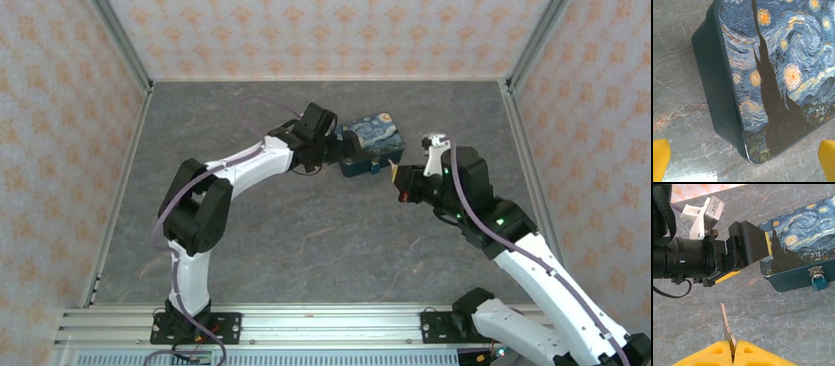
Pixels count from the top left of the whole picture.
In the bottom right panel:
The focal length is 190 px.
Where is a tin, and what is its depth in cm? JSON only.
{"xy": [819, 237], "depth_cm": 30.8}
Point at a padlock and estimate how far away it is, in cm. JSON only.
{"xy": [817, 280], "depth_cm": 32.4}
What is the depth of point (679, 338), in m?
0.451
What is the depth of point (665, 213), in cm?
20.4
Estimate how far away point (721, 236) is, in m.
0.551
